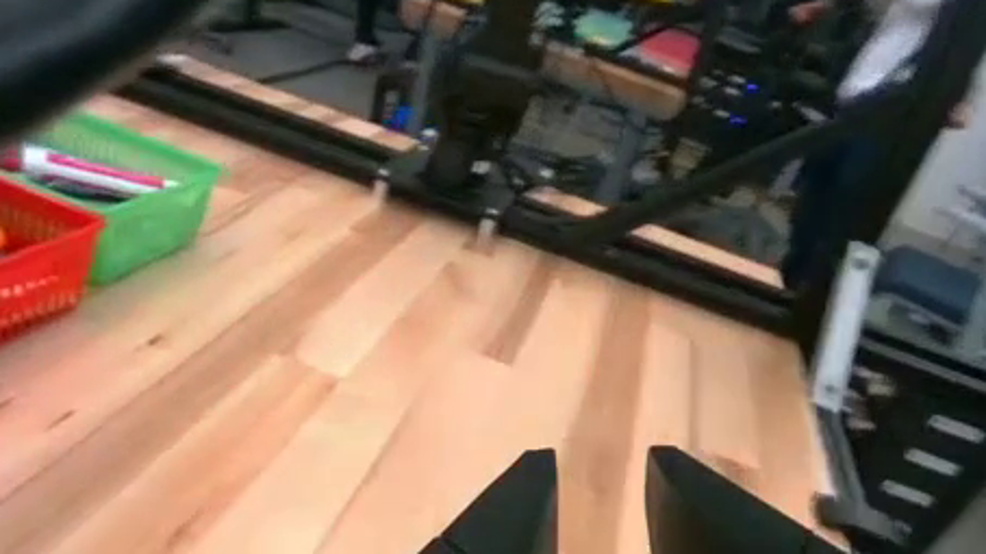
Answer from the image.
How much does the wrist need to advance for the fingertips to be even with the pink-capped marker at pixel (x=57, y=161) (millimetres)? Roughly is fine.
It's 329 mm.
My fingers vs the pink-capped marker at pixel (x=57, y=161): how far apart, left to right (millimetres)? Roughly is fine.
298 mm to the left or so.
